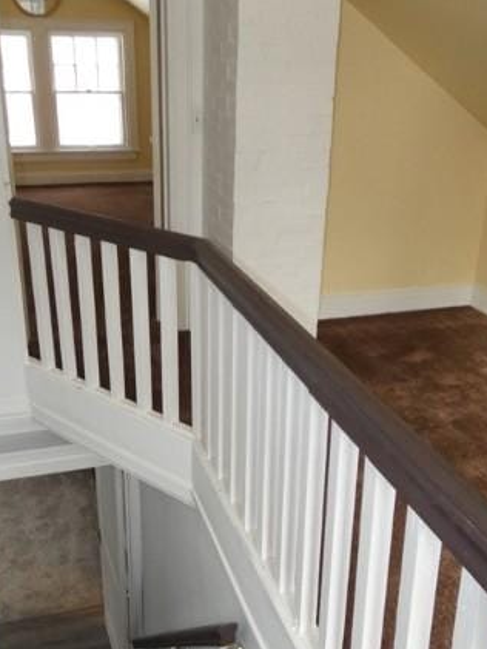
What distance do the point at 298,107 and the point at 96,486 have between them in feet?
13.9

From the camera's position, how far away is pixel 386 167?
4.00 metres

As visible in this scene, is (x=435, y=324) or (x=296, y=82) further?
(x=435, y=324)

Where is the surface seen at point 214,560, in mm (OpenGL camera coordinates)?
(-110, -904, -2686)

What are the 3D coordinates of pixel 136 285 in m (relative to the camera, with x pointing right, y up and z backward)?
(-0.38, 0.13, -2.54)

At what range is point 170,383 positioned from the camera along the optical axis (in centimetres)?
263

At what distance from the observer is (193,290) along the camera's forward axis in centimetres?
234

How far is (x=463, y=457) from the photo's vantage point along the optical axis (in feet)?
8.88

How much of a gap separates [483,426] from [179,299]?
1.64 m

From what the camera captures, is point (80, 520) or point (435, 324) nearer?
point (435, 324)

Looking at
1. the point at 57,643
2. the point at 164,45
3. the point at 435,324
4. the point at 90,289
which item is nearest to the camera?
the point at 90,289

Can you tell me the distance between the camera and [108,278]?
2.68 meters

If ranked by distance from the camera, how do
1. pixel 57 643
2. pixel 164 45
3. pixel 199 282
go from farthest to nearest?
1. pixel 57 643
2. pixel 164 45
3. pixel 199 282

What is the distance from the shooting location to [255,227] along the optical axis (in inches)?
124

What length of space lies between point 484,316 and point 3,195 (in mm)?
2783

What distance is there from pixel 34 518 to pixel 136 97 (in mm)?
4564

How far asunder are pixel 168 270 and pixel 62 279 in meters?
0.64

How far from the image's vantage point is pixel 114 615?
19.1 feet

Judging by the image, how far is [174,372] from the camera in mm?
2588

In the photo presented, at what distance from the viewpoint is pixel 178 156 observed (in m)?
3.51

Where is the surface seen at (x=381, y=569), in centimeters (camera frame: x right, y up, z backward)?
(25, -44, -126)

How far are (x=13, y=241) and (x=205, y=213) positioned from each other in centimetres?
94

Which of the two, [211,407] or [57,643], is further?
[57,643]
